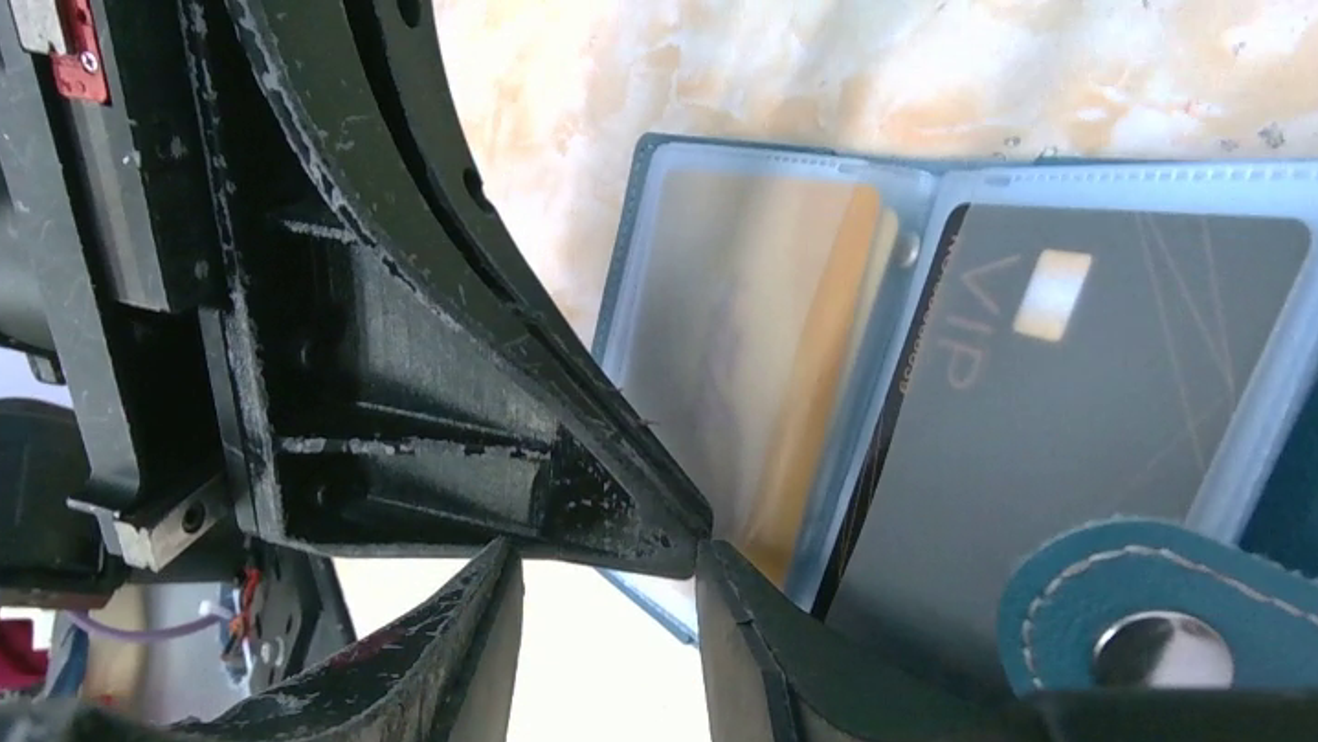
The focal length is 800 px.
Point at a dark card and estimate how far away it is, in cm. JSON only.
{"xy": [1094, 320], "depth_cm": 10.0}
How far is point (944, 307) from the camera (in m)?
0.121
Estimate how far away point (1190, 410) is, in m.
0.090
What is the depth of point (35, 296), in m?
0.132
